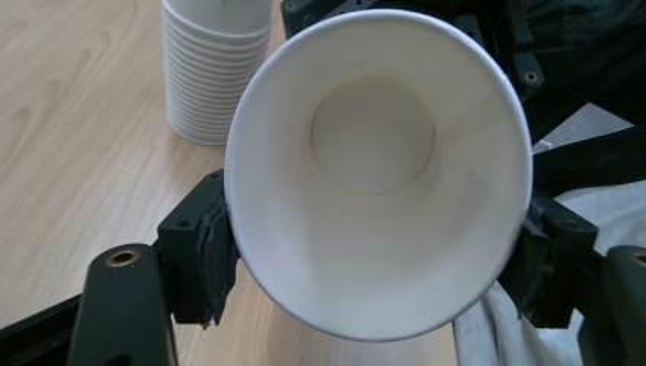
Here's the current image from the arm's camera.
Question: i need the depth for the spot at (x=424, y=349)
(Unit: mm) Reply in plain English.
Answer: I'd estimate 231mm.

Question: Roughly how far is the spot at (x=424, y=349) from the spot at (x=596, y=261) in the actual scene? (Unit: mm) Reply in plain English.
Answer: It comes to 188mm.

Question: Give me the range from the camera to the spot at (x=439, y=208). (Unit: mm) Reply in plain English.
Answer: It's roughly 99mm from the lens.

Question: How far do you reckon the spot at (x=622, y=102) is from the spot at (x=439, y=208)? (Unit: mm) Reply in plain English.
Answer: 413mm

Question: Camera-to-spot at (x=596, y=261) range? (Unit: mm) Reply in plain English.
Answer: About 71mm.

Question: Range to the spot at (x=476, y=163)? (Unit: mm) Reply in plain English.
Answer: Close to 90mm.

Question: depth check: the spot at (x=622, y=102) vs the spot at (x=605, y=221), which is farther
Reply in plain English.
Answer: Farther: the spot at (x=622, y=102)

